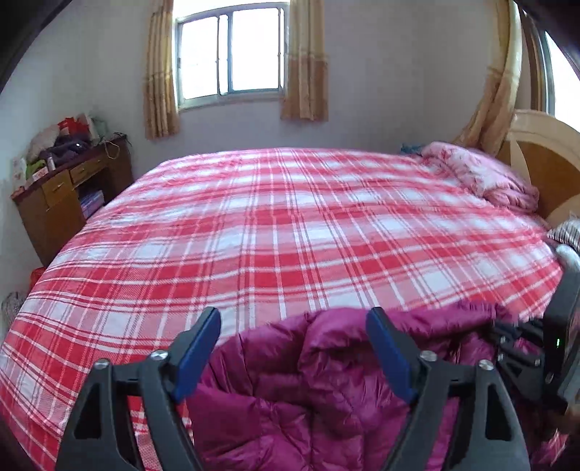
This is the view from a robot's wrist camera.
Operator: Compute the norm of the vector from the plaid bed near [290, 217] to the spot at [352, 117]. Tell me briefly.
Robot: Close to 67.1 inches.
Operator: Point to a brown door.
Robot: I'd need a view that shows the brown door, and this one doesn't.
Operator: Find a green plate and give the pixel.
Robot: The camera can't see the green plate from here.
